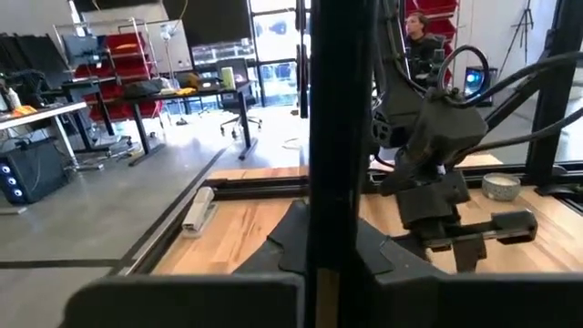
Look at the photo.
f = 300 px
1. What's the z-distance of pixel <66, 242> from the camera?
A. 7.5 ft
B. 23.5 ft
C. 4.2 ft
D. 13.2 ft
A. 7.5 ft
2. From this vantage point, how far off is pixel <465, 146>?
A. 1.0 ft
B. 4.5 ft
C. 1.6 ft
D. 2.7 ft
A. 1.0 ft
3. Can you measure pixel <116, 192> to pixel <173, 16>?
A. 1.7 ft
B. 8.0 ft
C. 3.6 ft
B. 8.0 ft
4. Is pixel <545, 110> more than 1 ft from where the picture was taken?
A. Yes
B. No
A. Yes
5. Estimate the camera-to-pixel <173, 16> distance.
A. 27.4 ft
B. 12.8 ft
B. 12.8 ft
